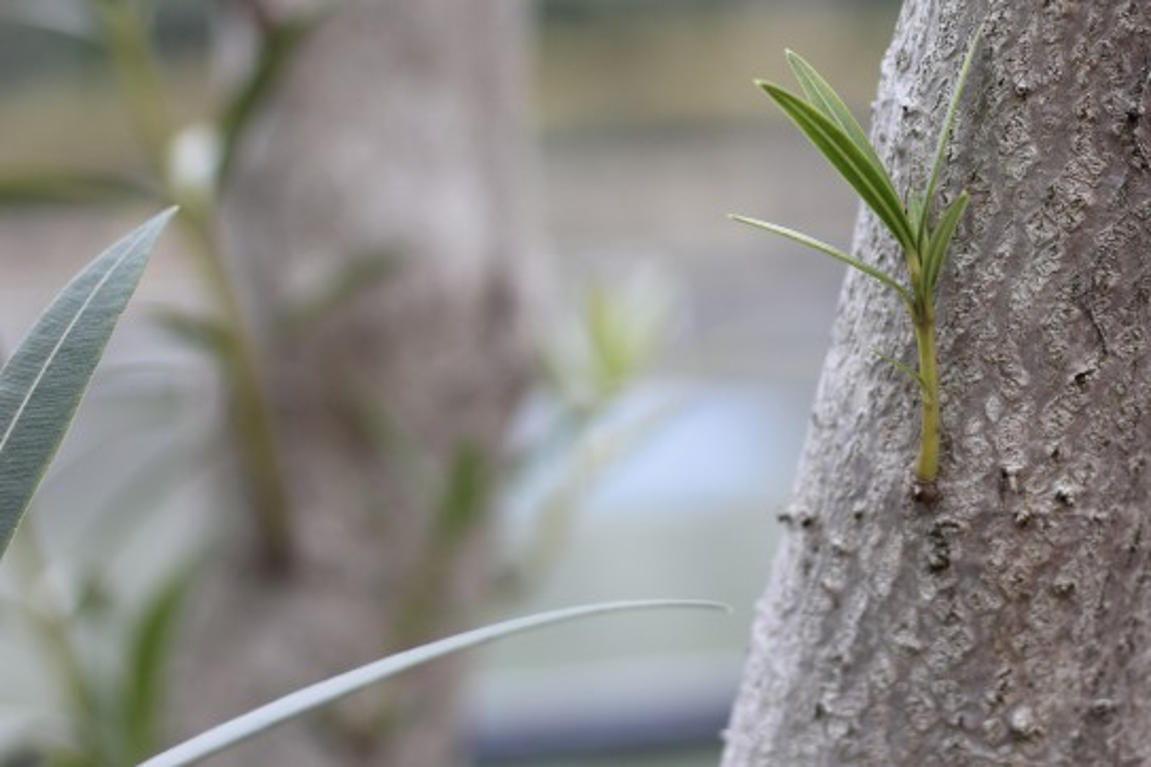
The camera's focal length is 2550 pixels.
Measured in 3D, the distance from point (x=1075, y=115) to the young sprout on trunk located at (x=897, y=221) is 36 millimeters.
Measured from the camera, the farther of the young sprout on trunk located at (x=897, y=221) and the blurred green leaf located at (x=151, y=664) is the blurred green leaf.
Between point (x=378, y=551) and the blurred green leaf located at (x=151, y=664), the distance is 162 millimeters.
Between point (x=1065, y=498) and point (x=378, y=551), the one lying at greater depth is point (x=378, y=551).
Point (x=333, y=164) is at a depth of 963 millimeters.
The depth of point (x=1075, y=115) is 434 millimeters.
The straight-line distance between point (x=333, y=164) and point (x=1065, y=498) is 574 millimeters.
